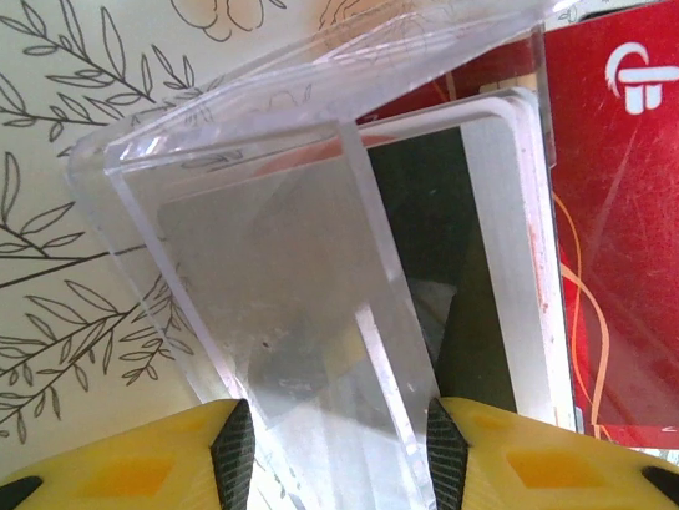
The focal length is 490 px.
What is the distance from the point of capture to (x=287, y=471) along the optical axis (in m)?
0.114

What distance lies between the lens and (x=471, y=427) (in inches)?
3.00

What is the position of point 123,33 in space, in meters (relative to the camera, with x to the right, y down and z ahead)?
(-0.035, -0.036, 0.077)

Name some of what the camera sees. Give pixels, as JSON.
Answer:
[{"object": "clear case", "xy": [277, 267]}]

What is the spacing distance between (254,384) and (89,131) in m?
0.054

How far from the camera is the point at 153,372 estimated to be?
90mm

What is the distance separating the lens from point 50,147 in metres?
0.072

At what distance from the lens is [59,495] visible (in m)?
0.059

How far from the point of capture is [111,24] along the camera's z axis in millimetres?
75

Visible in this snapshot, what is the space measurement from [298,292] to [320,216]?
1.5 cm

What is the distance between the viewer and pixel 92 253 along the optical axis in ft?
0.260

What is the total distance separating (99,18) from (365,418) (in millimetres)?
81

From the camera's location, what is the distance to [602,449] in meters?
0.068

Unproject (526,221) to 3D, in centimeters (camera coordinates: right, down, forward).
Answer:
(2.8, -0.5, 7.3)
